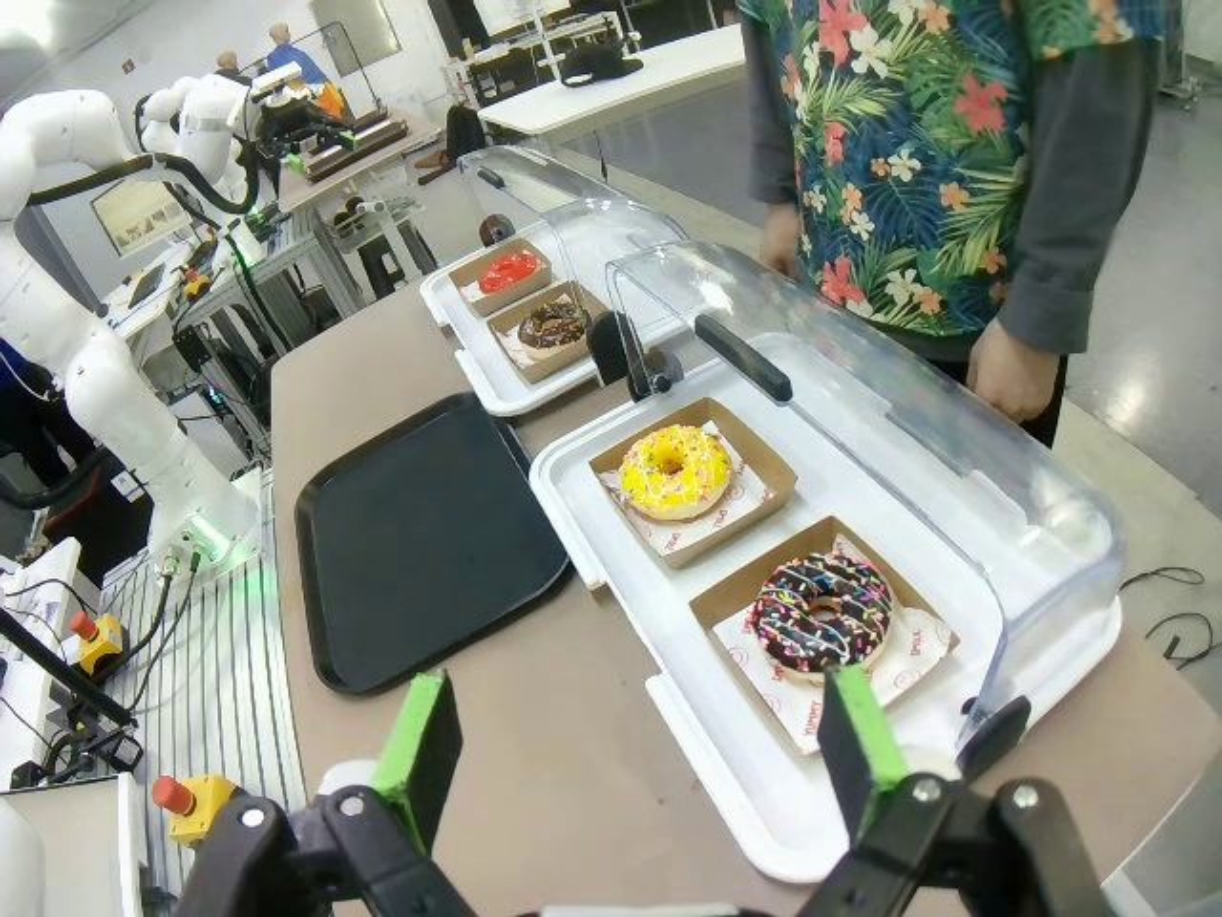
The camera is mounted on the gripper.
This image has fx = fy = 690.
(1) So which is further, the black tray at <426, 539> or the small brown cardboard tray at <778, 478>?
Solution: The black tray
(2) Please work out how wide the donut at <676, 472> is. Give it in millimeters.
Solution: About 93 millimeters
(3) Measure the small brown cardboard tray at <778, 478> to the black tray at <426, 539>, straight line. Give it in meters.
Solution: About 0.338 meters
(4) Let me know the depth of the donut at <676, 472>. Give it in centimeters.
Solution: About 58.6 centimeters
